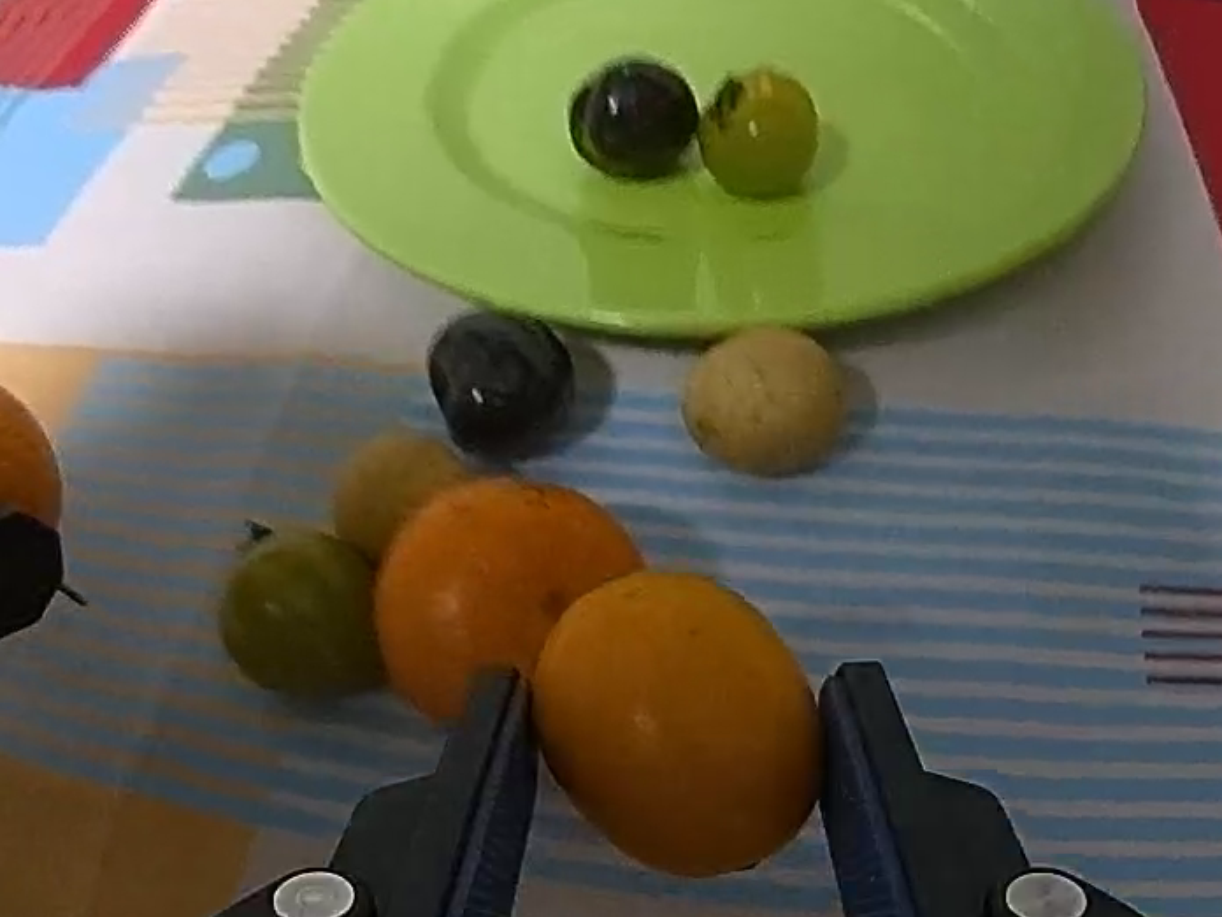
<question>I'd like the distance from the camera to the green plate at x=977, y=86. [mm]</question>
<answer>267 mm, roughly.</answer>
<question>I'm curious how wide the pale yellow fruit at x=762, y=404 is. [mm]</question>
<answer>Roughly 28 mm.</answer>
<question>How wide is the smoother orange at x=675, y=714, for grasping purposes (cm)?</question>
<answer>That'd be about 2.8 cm.</answer>
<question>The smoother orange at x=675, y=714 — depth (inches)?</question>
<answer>Approximately 4.2 in.</answer>
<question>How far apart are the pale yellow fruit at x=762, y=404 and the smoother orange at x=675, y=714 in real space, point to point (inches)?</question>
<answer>Best guess: 3.4 in.</answer>
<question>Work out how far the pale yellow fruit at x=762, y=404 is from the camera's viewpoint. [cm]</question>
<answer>About 18.6 cm.</answer>
